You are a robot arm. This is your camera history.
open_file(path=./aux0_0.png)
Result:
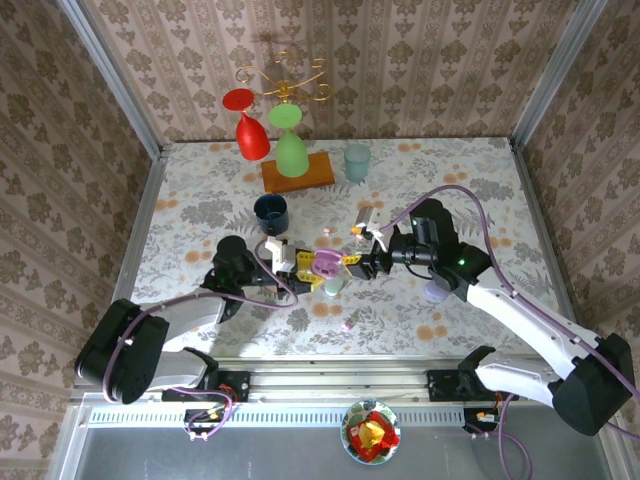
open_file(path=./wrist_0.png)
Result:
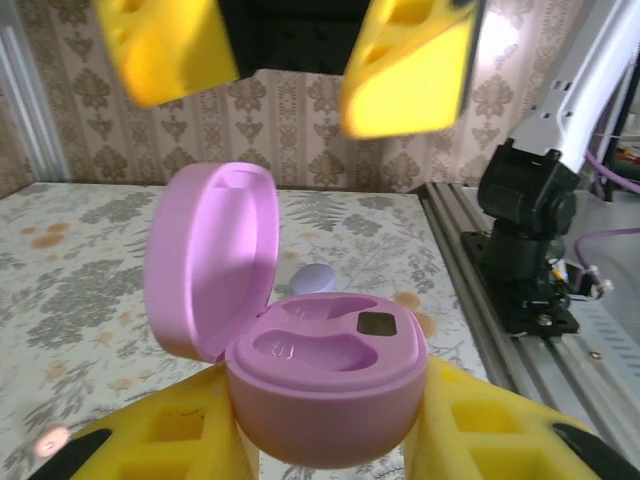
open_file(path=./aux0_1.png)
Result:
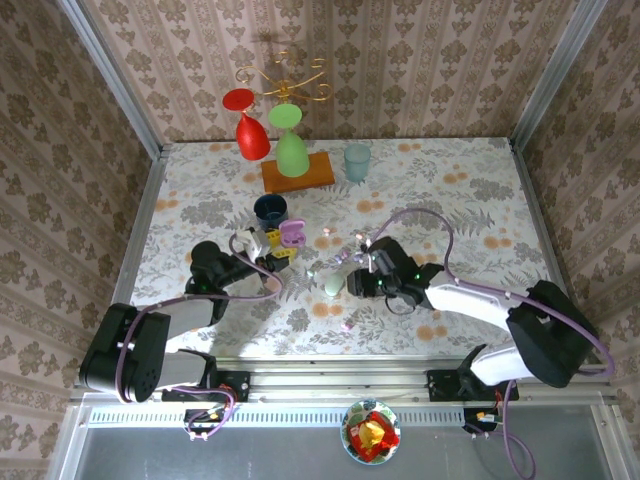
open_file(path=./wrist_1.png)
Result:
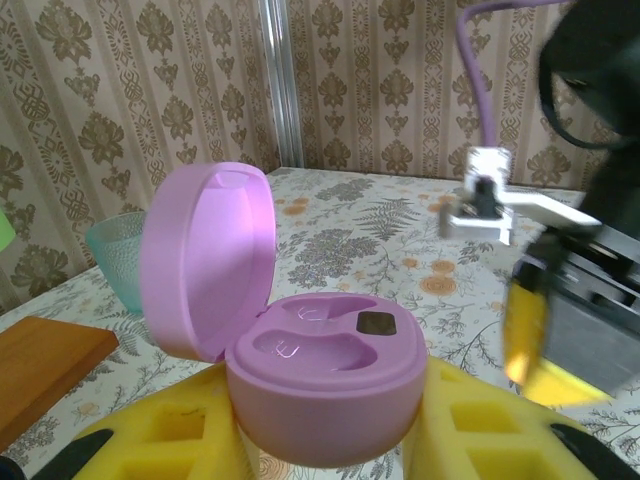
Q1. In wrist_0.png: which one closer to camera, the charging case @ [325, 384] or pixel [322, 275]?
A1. The charging case @ [325, 384].

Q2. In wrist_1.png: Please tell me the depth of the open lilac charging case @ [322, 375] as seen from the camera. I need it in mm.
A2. 63 millimetres.

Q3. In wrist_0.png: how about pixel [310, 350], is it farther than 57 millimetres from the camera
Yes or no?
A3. Yes.

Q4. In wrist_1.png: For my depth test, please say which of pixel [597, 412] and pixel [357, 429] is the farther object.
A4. Pixel [597, 412].

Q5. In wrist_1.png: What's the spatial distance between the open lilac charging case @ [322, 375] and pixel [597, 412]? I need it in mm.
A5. 308 millimetres.

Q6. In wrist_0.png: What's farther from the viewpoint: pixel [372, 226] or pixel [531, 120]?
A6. Pixel [372, 226].

